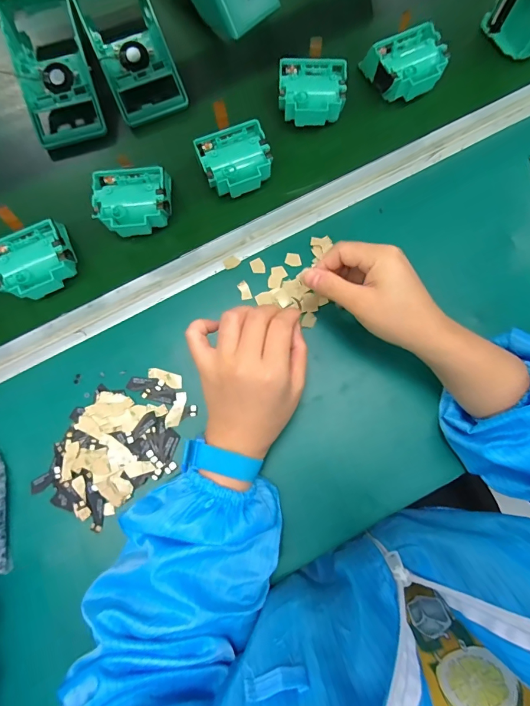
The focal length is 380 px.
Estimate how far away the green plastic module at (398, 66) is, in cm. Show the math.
Endpoints: (371, 83), (446, 44)
Actual size ≈ 9.8 cm
Apparent size = √((446 − 371)² + (83 − 44)²) = 85 px
Distance = focal length × actual size ÷ apparent size = 380 × 9.8 ÷ 85 = 43.8 cm
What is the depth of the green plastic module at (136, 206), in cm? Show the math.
Endpoints: (91, 201), (171, 201)
Actual size ≈ 8.8 cm
Apparent size = 171 − 91 = 80 px
Distance = focal length × actual size ÷ apparent size = 380 × 8.8 ÷ 80 = 41.8 cm
